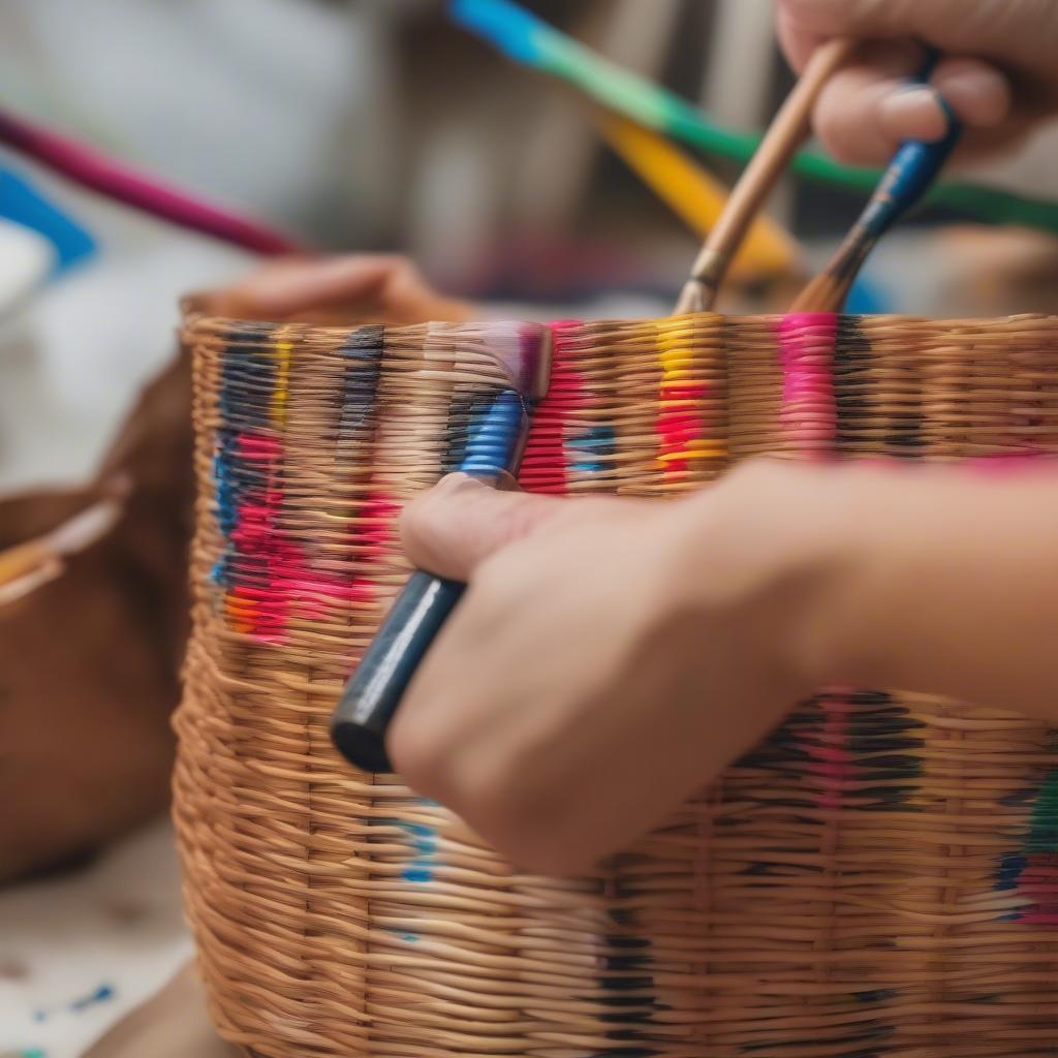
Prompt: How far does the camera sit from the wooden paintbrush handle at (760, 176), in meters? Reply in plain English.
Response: 0.526 m from the camera.

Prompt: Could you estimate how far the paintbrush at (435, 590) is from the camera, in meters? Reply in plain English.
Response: It's 0.410 m away.

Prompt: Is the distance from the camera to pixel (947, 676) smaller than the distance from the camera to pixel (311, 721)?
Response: Yes

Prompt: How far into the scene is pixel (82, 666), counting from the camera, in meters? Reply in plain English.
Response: Looks like 0.667 m.

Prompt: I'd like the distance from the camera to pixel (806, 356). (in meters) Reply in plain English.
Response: Approximately 0.433 m.

